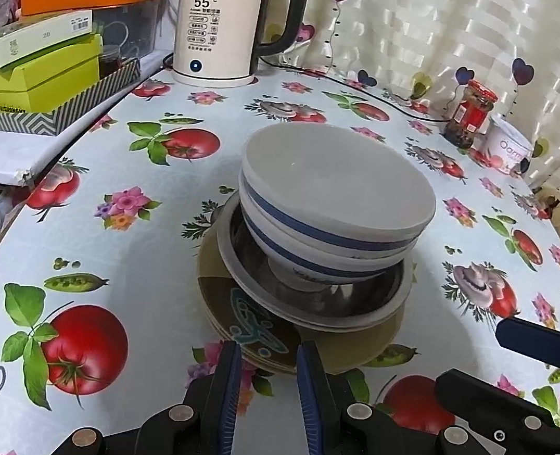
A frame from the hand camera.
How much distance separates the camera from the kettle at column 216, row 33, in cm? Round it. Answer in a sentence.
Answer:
Measured from the camera, the kettle at column 216, row 33 is 42 cm away.
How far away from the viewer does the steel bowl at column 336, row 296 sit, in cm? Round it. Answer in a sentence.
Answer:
The estimated depth of the steel bowl at column 336, row 296 from the camera is 21 cm.
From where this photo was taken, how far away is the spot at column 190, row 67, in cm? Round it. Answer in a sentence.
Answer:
The spot at column 190, row 67 lies at roughly 46 cm from the camera.
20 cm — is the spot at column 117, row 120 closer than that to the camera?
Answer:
no
